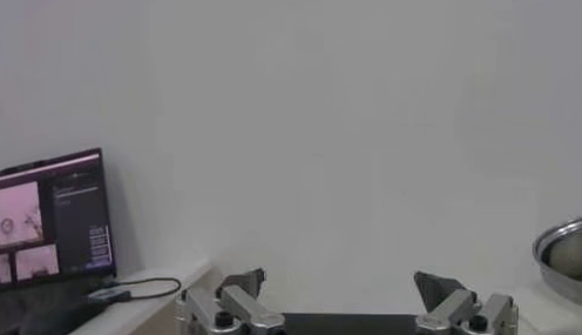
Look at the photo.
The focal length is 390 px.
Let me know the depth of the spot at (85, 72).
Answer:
31.3 inches
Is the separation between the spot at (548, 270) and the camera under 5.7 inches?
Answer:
nope
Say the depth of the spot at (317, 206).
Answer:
27.5 inches
